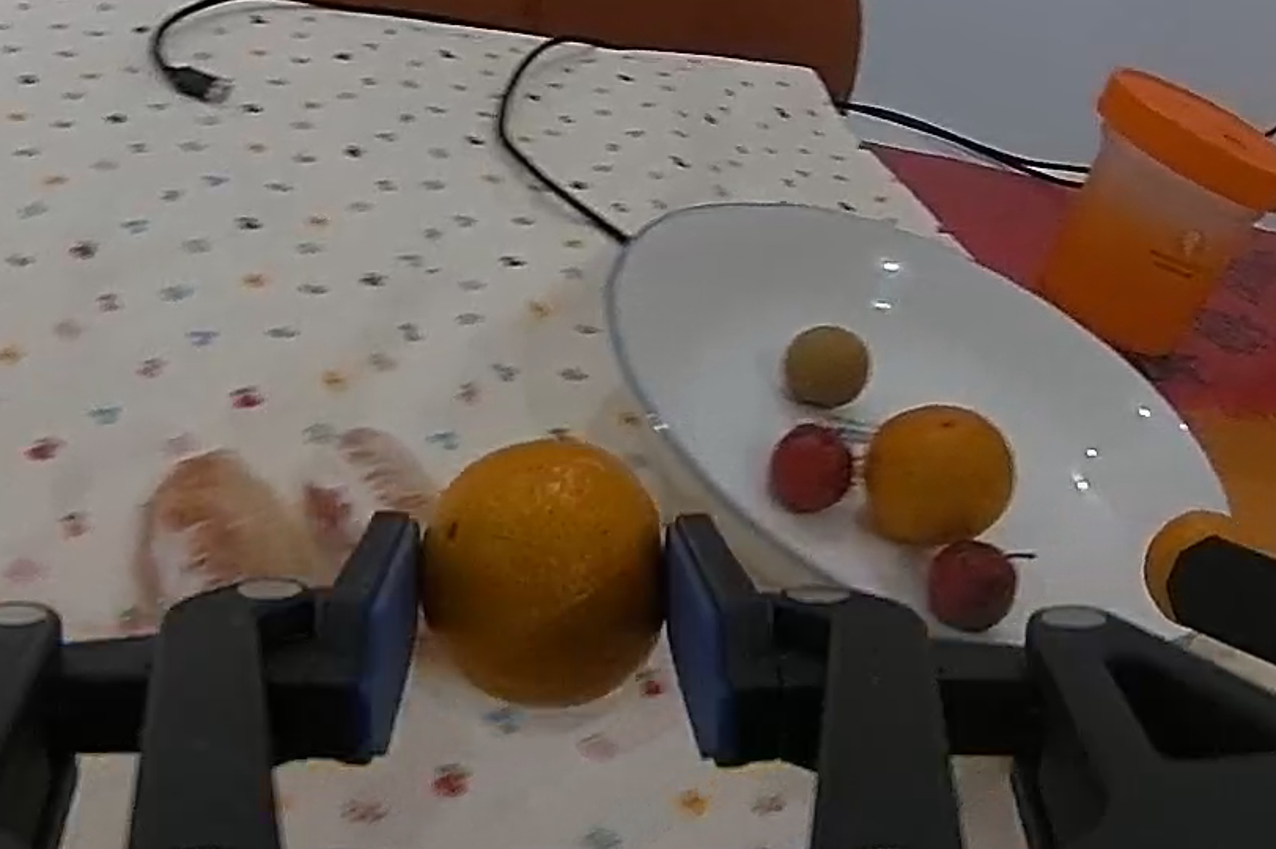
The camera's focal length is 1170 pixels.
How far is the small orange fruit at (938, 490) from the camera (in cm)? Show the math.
Actual span ≈ 3.9 cm
Opposite edges: (938, 404), (938, 543)
Span in the image = 543 − 404 = 139 px
Depth = focal length × actual span / span in the image = 1170 × 3.9 / 139 = 32.8 cm
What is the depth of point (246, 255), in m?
0.360
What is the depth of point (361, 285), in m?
0.363
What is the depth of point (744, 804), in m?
0.236
